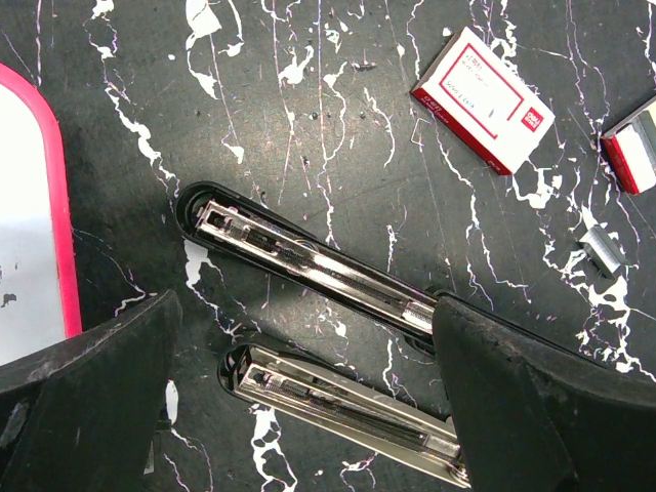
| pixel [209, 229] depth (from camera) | 19.4 centimetres |
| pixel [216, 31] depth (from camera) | 20.2 centimetres |
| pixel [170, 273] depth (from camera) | 21.0 centimetres |
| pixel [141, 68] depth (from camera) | 19.6 centimetres |
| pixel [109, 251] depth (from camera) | 20.2 centimetres |
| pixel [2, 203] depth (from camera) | 13.6 centimetres |
